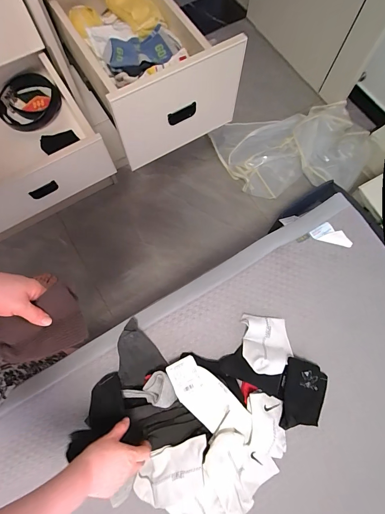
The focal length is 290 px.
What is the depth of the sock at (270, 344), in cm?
63.5
